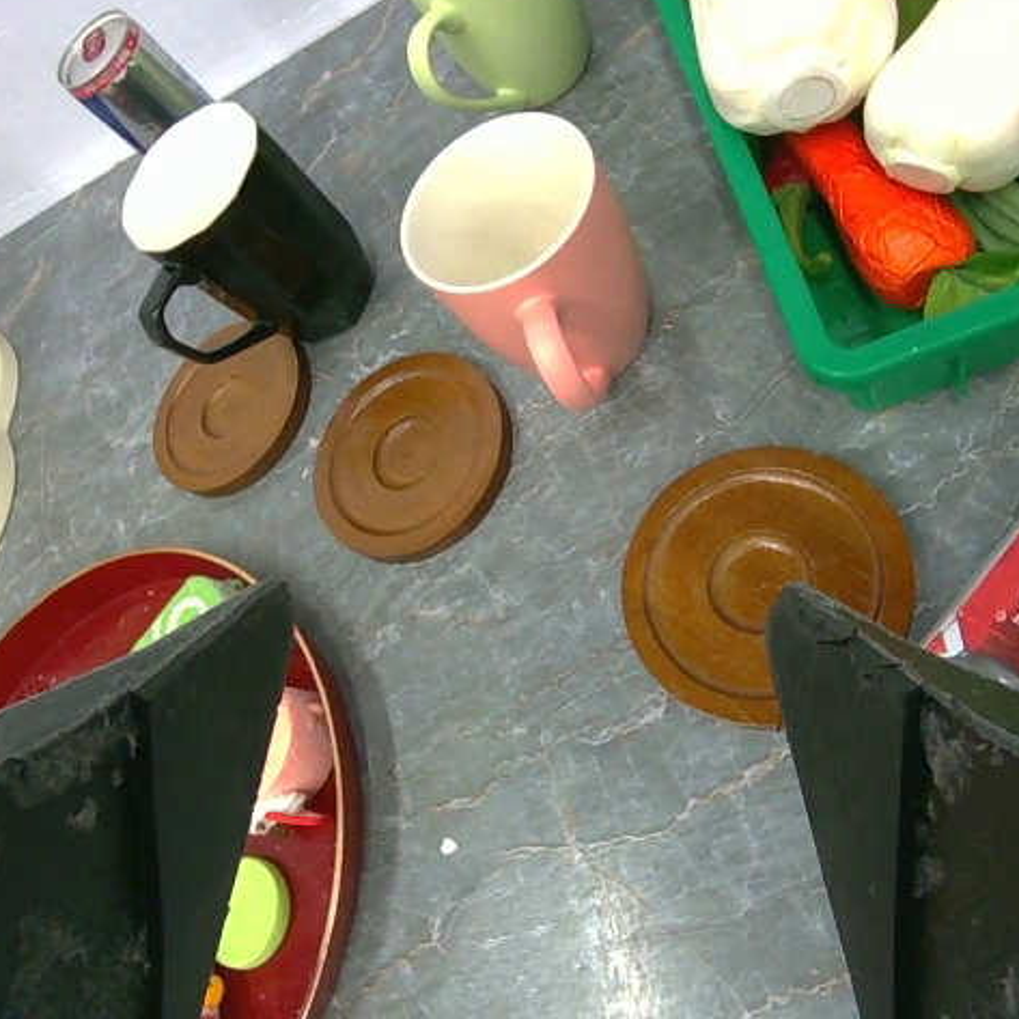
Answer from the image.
[request] With image x growing to the right, if the target is the black mug located at (235, 222) and the gripper is at the pale green mug located at (520, 37), is the error (target x minus gripper x) negative or positive?
[reply] negative
[request] Is the black mug located at (235, 222) most distant from the left or right edge of the photo?
[reply] right
[request] Viewed in portrait after a clockwise quarter-turn, does the wooden coaster located at (752, 522) lie toward the bottom or top?
[reply] bottom
[request] After rotating the image 180 degrees, would the pale green mug located at (520, 37) be shown higher than the pink mug located at (513, 222)?
[reply] no
